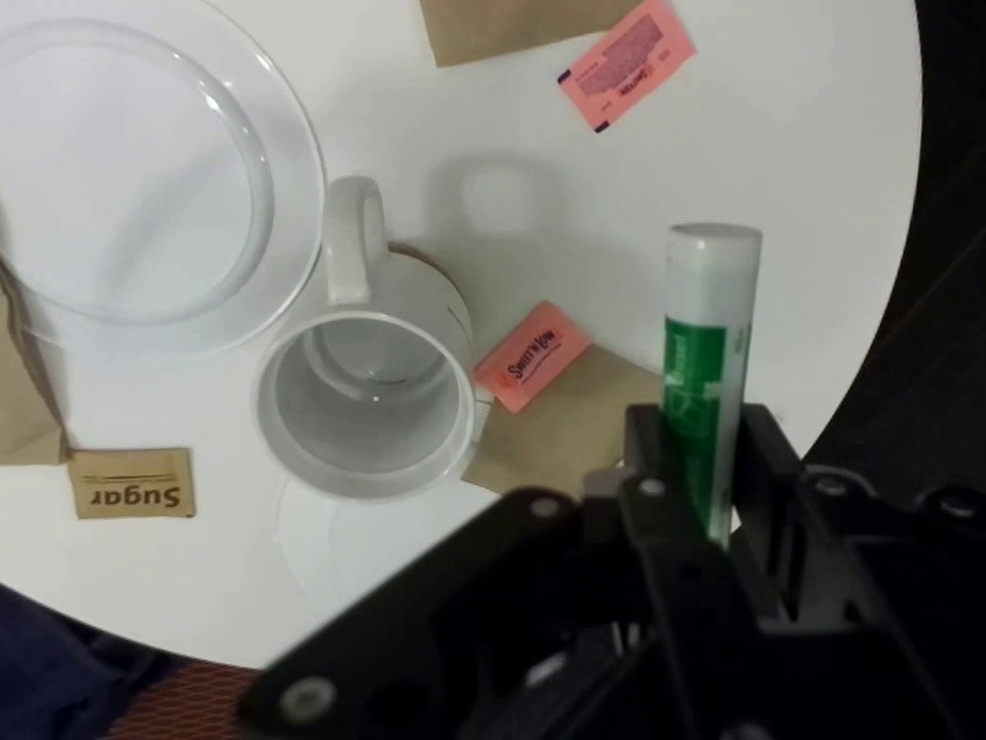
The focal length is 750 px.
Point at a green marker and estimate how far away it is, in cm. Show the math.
Location: (714, 250)
Opposite edges: (664, 378), (743, 387)
Span in the image = √((743 − 664)² + (387 − 378)²) = 80 px
True span ≈ 1.6 cm
Depth = focal length × true span / span in the image = 750 × 1.6 / 80 = 15.0 cm
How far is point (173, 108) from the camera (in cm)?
34.8
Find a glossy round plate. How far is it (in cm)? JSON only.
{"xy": [116, 104], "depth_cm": 34.5}
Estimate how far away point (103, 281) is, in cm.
37.8
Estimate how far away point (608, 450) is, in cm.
45.4
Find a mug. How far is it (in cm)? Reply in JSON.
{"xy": [363, 383], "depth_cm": 41.0}
